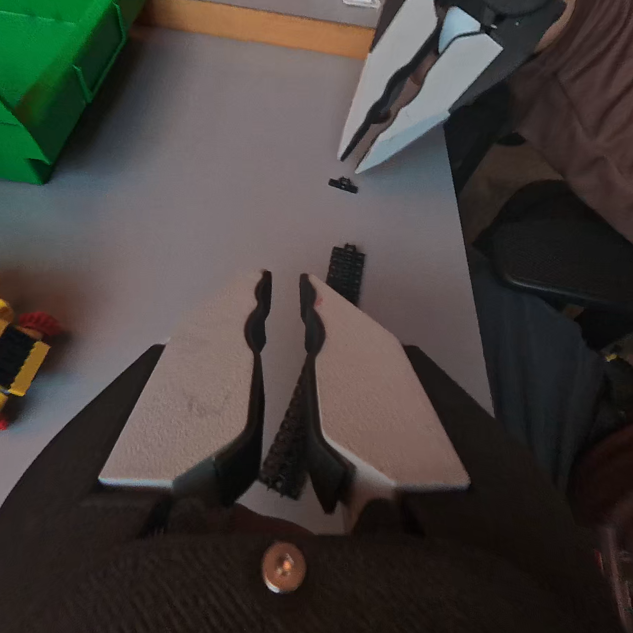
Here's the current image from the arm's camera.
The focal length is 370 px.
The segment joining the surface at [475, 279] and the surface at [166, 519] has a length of 355 millimetres.
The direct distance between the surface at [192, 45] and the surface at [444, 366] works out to 342 millimetres.
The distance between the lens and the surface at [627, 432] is 325 millimetres.
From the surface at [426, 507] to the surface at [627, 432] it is 356 millimetres.
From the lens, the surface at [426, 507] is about 63 millimetres away.
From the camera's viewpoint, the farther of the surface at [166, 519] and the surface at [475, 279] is the surface at [475, 279].
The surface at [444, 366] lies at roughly 217 millimetres from the camera.
